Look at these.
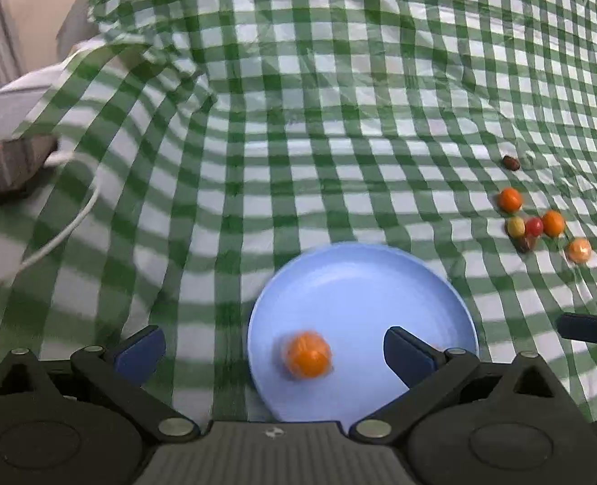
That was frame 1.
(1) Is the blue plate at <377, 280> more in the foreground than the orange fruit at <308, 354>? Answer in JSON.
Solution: {"result": false}
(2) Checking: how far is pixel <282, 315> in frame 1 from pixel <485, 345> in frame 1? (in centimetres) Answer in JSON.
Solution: {"result_cm": 19.9}
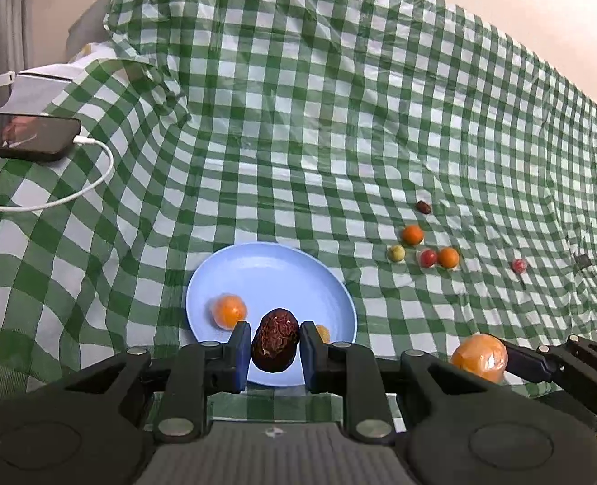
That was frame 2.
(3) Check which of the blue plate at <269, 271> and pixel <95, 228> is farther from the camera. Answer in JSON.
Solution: {"result": "blue plate at <269, 271>"}
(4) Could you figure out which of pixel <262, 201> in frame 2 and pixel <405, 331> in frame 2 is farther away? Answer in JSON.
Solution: {"result": "pixel <262, 201> in frame 2"}
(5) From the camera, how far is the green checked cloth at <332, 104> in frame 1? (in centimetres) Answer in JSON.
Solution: {"result_cm": 51.1}
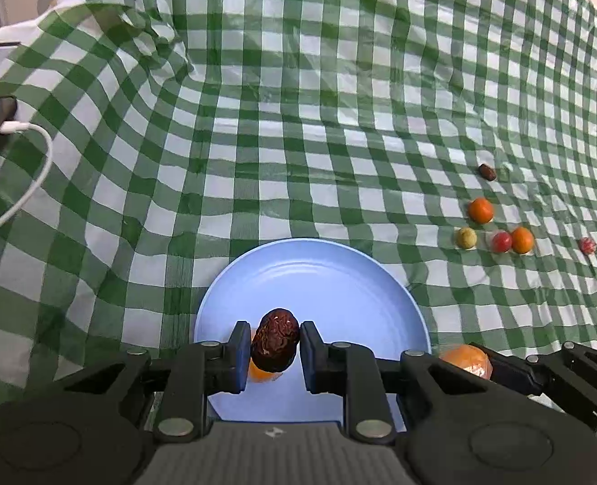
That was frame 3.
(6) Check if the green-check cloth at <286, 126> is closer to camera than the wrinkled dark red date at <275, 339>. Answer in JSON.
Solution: {"result": false}
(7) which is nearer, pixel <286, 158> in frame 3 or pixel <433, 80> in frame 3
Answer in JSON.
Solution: {"result": "pixel <286, 158> in frame 3"}
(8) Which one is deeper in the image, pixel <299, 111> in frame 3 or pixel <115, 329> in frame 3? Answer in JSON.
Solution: {"result": "pixel <299, 111> in frame 3"}
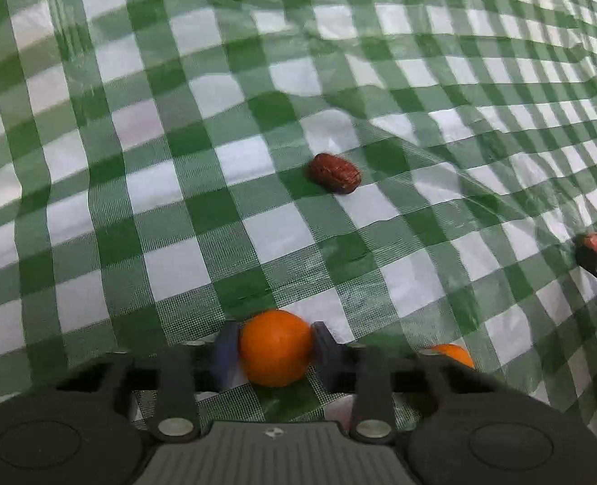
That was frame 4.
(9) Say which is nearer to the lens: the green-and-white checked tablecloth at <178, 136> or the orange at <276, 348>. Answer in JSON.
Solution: {"result": "orange"}
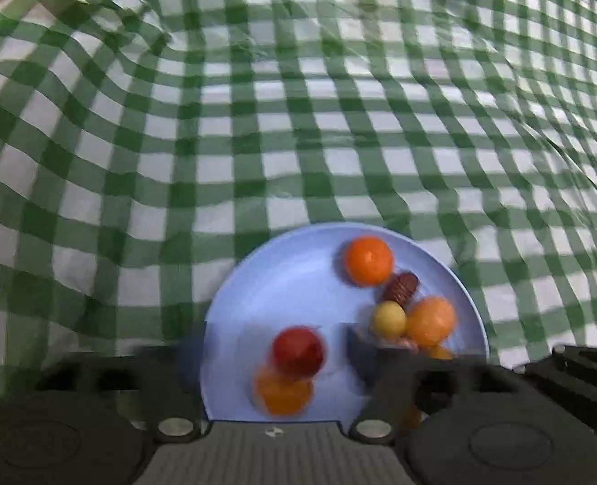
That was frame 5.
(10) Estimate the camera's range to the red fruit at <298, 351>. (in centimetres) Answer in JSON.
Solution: {"result_cm": 18.3}
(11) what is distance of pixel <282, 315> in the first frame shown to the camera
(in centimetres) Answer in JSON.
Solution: {"result_cm": 28.5}
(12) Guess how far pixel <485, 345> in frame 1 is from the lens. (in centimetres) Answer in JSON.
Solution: {"result_cm": 27.8}
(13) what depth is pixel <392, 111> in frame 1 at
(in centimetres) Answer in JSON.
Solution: {"result_cm": 51.7}
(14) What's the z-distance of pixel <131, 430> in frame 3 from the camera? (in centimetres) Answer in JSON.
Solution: {"result_cm": 5.2}
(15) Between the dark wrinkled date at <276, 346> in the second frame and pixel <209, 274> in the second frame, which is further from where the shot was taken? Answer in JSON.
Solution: {"result": "pixel <209, 274> in the second frame"}
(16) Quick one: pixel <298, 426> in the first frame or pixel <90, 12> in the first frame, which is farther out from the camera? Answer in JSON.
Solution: {"result": "pixel <90, 12> in the first frame"}
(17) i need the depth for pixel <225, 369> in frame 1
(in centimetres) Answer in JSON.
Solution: {"result_cm": 25.5}
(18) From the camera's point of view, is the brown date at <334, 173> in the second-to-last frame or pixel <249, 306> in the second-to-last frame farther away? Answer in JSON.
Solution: {"result": "brown date at <334, 173> in the second-to-last frame"}
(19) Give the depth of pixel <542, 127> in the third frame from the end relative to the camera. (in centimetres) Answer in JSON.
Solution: {"result_cm": 54.8}
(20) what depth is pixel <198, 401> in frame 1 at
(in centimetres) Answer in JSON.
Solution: {"result_cm": 23.1}
